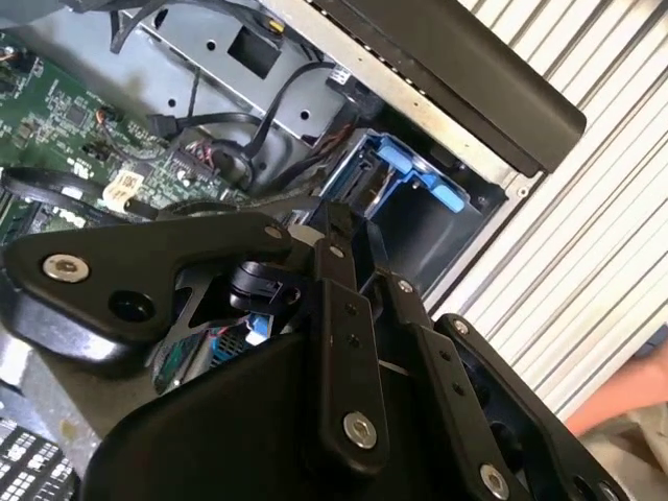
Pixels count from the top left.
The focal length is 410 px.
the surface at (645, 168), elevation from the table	0.0 cm
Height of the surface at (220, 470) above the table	29.2 cm
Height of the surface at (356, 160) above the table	14.4 cm
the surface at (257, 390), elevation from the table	27.7 cm
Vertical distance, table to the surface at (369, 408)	28.1 cm
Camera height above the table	33.8 cm
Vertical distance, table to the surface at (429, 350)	26.0 cm
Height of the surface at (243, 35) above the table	8.9 cm
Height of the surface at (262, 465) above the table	29.0 cm
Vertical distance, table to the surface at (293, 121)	9.4 cm
